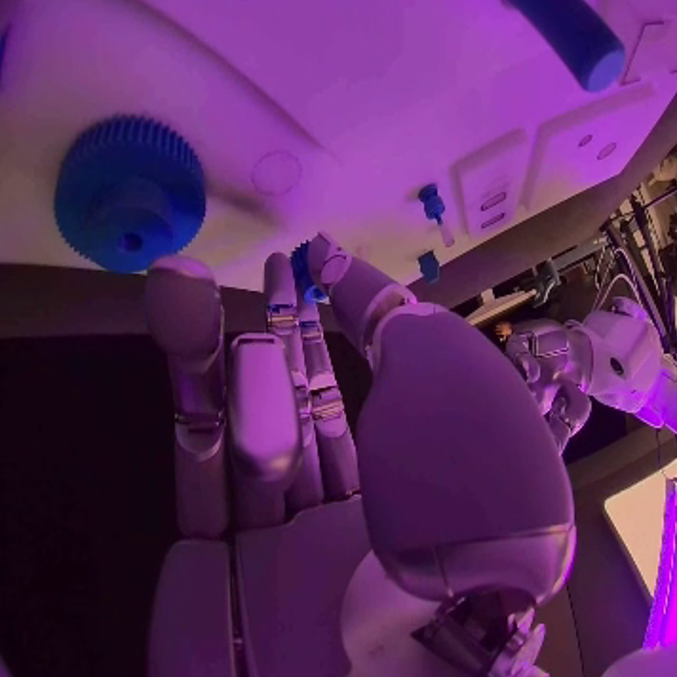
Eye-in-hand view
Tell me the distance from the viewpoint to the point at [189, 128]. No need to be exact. around 7cm
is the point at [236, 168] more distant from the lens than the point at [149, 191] yes
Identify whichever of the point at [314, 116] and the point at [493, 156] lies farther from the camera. the point at [493, 156]
